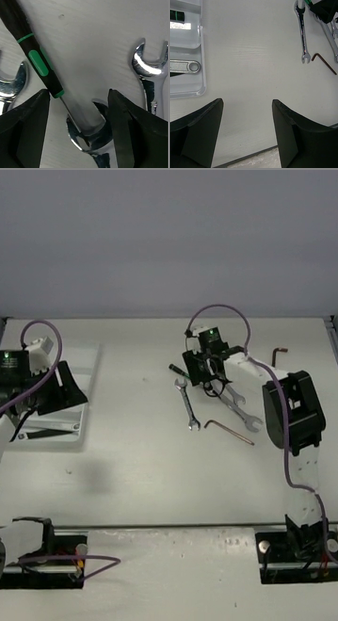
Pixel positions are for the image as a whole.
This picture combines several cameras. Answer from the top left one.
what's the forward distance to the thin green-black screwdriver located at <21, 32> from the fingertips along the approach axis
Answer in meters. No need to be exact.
0.03 m.
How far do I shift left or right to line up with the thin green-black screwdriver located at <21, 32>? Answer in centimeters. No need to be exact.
4 cm to the left.
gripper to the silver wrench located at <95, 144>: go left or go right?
Right.
